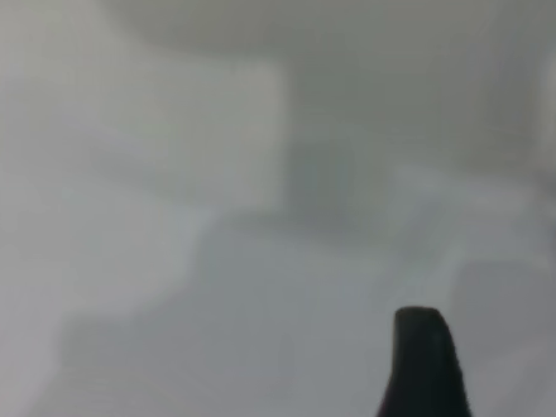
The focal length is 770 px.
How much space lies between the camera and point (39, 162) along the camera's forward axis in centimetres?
14.4

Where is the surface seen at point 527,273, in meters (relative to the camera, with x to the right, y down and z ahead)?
(0.048, 0.013, 0.148)

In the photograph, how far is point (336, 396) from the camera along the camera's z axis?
0.154 metres

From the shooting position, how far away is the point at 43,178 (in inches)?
5.71

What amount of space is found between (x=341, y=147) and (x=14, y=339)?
0.072 metres

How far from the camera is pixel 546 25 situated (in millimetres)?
139

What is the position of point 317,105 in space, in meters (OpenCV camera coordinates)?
(0.007, -0.019, 0.142)

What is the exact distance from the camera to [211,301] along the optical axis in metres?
0.150

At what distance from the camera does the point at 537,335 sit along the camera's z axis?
0.496 ft

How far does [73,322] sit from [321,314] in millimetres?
47

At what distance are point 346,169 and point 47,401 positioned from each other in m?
0.073

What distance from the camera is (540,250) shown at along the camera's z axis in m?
0.148

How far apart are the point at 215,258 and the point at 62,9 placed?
0.053 m

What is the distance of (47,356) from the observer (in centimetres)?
15.2

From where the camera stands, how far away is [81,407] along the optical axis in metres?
0.155

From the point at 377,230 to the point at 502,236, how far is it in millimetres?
24

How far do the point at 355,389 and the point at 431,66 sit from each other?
6.5cm

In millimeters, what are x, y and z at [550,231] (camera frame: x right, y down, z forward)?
(52, 4, 147)
